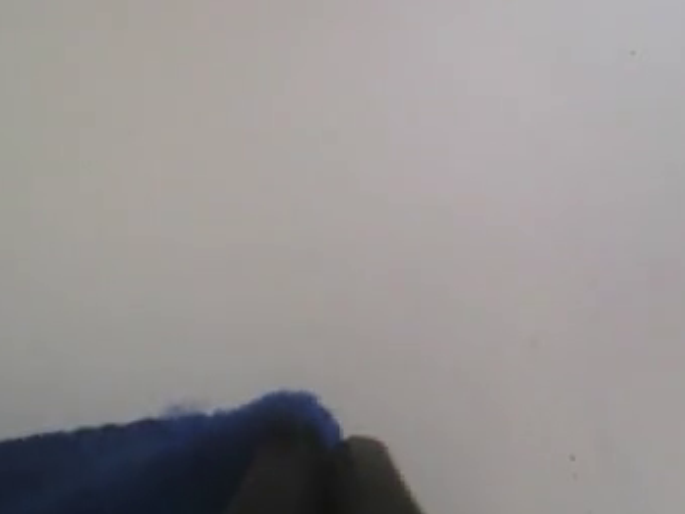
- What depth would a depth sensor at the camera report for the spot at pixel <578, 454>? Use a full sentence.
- From where the picture was taken, the spot at pixel <578, 454> is about 32.7 cm away.
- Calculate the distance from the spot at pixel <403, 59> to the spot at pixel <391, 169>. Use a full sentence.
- The spot at pixel <403, 59> and the spot at pixel <391, 169> are 4.4 cm apart.
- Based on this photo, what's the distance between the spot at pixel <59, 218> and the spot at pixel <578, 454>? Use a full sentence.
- Measured in 3D, the distance from the spot at pixel <59, 218> to the spot at pixel <578, 454> is 18.0 cm.
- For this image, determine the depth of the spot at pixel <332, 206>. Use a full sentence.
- Seen from the camera, the spot at pixel <332, 206> lies at a depth of 33.1 cm.
